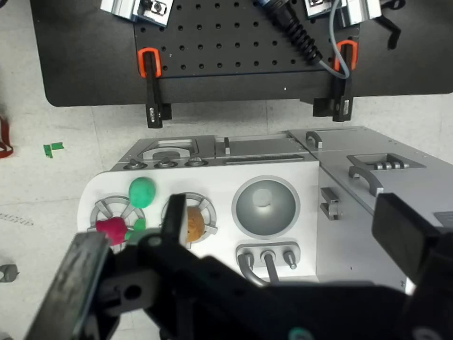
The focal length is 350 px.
[INFO] the green ball near (142, 188) width (real) (centimetres): 5.9
[INFO] the green ball near (142, 188) distance from lens (centimetres): 76.4
